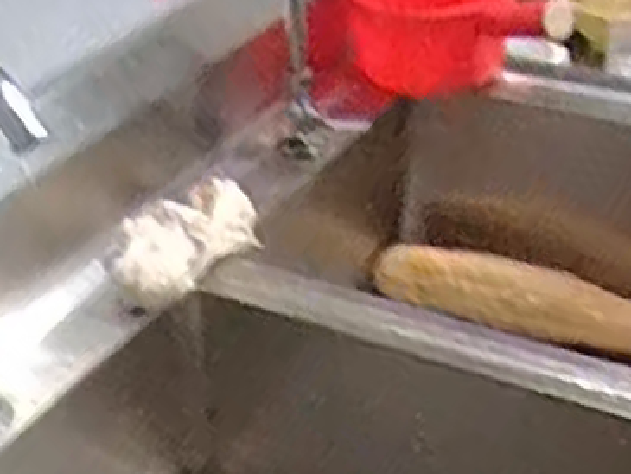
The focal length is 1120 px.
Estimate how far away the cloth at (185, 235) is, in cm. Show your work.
Opposite edges: (115, 280), (247, 195)
True span ≈ 12.4 cm
Apparent span = √((247 − 115)² + (280 − 195)²) = 157 px
Distance = focal length × true span / apparent span = 1120 × 12.4 / 157 = 88.5 cm
